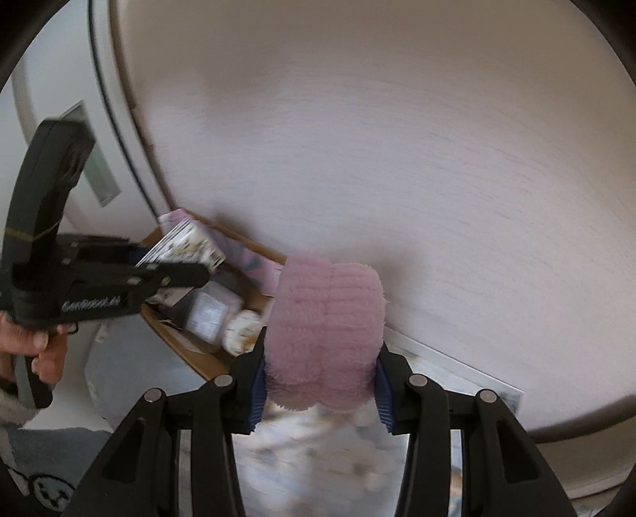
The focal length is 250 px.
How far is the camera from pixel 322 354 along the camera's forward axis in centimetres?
9.2

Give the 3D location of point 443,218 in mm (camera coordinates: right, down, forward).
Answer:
(88, -34, 152)

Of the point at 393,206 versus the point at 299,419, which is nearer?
the point at 393,206

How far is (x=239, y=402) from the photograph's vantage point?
0.065 meters

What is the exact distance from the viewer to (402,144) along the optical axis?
13.2 centimetres

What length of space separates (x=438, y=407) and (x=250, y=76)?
0.745 ft

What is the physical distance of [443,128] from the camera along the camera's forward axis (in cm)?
11.0

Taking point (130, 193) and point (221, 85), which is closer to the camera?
point (221, 85)

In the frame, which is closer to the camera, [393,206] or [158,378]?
[393,206]

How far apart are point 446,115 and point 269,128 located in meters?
0.135

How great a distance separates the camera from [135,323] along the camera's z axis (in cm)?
34.9

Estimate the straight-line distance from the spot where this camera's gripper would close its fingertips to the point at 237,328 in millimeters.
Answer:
206

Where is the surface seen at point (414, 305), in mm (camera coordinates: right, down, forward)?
(100, 39, 235)

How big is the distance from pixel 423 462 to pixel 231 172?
274 mm

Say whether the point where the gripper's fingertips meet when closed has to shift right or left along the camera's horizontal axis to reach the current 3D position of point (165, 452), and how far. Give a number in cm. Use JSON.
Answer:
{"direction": "left", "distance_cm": 4.3}

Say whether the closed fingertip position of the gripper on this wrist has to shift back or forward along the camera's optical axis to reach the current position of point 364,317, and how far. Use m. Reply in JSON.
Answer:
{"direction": "back", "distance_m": 0.030}

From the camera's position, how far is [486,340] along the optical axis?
206mm

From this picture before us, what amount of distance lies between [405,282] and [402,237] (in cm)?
5.3

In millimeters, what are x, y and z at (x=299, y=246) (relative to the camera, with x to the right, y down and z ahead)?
(-19, -24, 268)

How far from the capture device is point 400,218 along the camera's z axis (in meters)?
0.174

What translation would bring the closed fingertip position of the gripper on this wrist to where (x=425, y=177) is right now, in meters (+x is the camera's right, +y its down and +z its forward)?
(0.069, -0.095, 0.011)

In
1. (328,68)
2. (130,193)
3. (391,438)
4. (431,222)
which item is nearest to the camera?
(328,68)

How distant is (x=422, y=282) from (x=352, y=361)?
144 mm

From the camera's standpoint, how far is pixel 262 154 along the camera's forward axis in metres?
0.199

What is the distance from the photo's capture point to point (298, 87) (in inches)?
5.31

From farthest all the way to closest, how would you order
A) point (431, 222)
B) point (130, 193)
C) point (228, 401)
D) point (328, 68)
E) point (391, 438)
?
point (130, 193) → point (391, 438) → point (431, 222) → point (328, 68) → point (228, 401)

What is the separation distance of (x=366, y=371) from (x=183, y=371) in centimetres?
32.1
